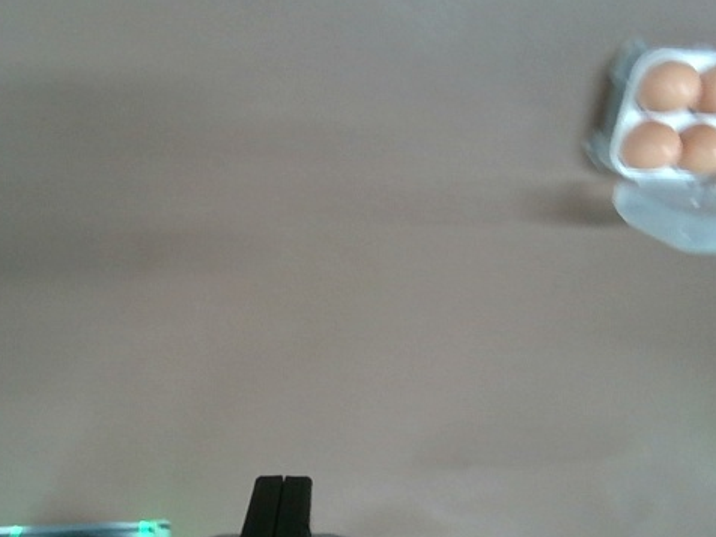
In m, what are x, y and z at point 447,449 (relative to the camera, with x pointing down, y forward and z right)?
(0.200, 0.645, 0.098)

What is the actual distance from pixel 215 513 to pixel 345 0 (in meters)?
0.526

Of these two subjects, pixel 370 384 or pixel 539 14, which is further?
pixel 370 384

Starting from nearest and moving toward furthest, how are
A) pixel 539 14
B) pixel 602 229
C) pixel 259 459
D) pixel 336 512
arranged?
pixel 539 14 < pixel 602 229 < pixel 259 459 < pixel 336 512

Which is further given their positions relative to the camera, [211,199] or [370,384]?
[370,384]

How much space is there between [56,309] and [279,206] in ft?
0.702

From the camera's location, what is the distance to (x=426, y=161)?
496 mm

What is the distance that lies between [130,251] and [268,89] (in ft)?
0.580

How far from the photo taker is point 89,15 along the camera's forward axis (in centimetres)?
40.2

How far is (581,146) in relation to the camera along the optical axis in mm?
518

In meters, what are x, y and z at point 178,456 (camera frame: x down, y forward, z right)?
(0.193, 0.581, -0.185)

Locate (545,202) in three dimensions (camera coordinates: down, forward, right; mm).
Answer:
(-59, 536, 167)

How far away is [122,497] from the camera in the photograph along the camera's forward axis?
1.937ft

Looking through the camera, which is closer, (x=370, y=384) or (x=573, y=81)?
(x=573, y=81)

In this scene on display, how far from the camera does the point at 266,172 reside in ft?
1.556

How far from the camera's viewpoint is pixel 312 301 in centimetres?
53.3

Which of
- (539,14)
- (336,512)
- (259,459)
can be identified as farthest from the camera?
(336,512)

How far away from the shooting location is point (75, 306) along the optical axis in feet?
1.610

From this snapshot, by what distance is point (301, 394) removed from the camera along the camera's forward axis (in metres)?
0.577

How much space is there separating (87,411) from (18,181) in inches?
9.01

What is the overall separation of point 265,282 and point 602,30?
34.2 centimetres

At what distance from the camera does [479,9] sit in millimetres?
453

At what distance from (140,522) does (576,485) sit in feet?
1.676
